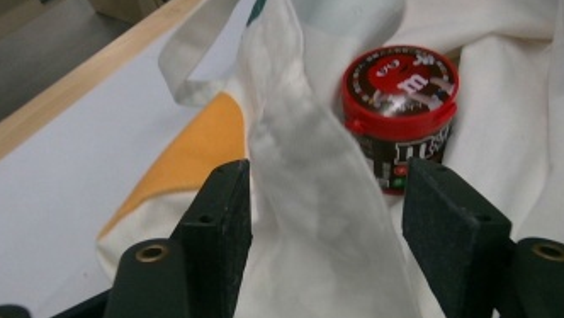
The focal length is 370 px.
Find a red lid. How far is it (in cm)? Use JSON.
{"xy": [401, 77], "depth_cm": 20.6}
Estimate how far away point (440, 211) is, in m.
0.082
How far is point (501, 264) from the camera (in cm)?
7.1
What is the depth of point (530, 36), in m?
0.253
